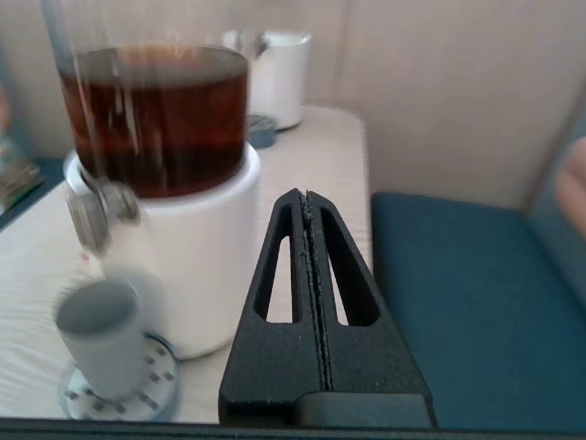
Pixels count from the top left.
### The cup seen at (97,316) — real length? (Unit: centimeters) Round it. Tell me briefly.
Roughly 12 cm at its longest.

